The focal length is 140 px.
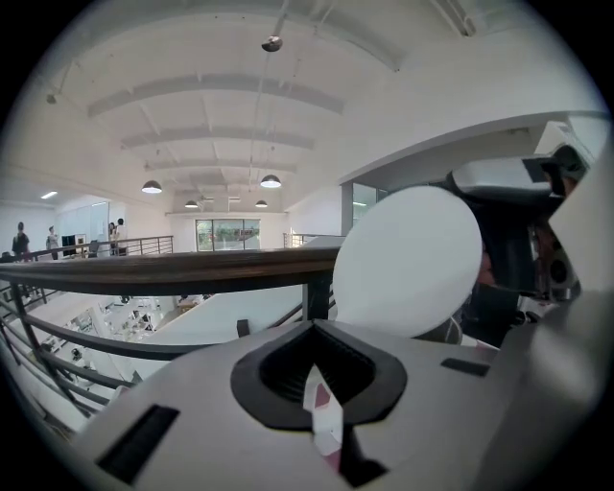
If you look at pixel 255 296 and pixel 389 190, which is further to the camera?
pixel 389 190

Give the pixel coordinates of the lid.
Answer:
[408, 262]

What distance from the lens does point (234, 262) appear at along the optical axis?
0.25m

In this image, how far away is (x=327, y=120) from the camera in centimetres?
264.8

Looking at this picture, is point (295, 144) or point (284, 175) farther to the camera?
point (284, 175)

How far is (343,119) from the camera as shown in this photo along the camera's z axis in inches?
90.55

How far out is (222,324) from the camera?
1.60 meters

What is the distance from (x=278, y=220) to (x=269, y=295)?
4.71m

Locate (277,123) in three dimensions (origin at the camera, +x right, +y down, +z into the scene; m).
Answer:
(-0.735, -2.944, 2.745)

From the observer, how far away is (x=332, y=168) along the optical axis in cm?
294.9

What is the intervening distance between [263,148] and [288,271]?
4574mm

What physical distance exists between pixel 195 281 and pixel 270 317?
190.4 cm

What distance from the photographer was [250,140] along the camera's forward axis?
10.411 feet

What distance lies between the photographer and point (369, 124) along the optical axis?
5.864ft

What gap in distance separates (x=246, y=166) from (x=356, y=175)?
372.2 centimetres

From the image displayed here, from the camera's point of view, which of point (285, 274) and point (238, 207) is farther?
point (238, 207)

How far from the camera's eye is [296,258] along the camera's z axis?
0.978ft

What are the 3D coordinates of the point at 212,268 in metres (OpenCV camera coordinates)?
(-0.175, 0.036, 0.234)
